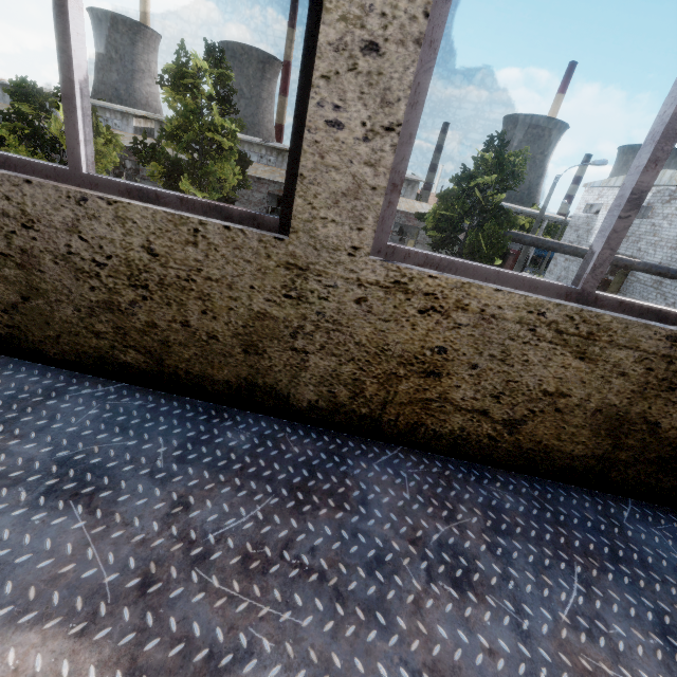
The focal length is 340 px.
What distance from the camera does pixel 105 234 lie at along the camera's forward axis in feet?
4.82

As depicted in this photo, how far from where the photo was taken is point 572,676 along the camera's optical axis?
1.01m

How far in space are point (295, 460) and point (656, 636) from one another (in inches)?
56.4

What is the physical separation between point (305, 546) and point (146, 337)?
1.20m

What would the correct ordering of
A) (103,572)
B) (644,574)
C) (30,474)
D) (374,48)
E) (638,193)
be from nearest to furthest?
(103,572)
(374,48)
(30,474)
(638,193)
(644,574)

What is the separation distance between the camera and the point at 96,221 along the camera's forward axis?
4.76ft

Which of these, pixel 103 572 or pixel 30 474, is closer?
pixel 103 572

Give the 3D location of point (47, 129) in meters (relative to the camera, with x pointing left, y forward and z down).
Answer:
(14.27, 16.58, -10.23)

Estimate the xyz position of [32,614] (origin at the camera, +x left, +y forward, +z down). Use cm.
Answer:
(80, 88, 72)

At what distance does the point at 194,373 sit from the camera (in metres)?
1.72

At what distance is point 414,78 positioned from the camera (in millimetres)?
1221

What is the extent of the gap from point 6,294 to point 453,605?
2314mm

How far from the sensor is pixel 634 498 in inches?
71.0

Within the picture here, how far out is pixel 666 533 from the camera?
163 cm

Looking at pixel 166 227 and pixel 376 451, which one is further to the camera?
pixel 376 451

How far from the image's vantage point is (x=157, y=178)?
1656 centimetres

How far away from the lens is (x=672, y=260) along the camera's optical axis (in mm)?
25062

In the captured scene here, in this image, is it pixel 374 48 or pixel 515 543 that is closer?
pixel 374 48

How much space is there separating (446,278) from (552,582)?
1.23m

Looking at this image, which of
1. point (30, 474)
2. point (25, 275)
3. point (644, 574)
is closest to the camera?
point (30, 474)

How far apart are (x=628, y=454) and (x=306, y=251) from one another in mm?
1870

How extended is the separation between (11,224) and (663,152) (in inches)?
104

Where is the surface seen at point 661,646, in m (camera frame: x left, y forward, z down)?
(-1.10, 1.15, 1.05)
